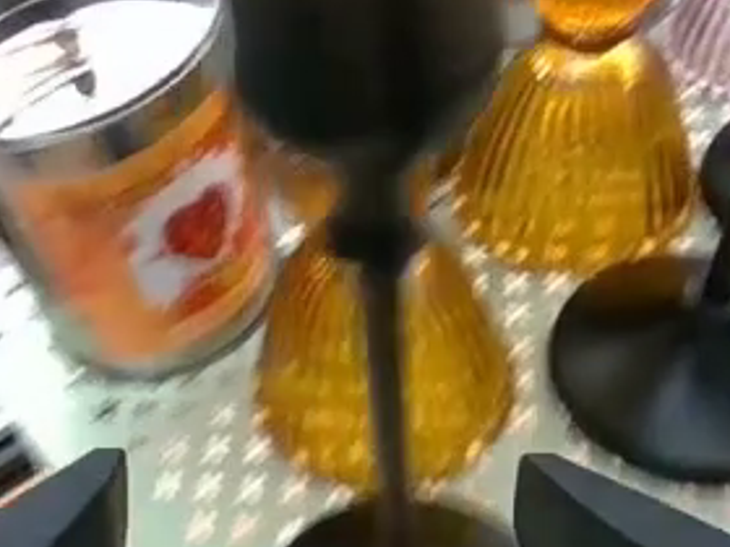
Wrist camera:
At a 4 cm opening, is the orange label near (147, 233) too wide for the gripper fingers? yes
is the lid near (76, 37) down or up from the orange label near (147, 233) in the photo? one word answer up
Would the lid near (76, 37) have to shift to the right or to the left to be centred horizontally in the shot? right
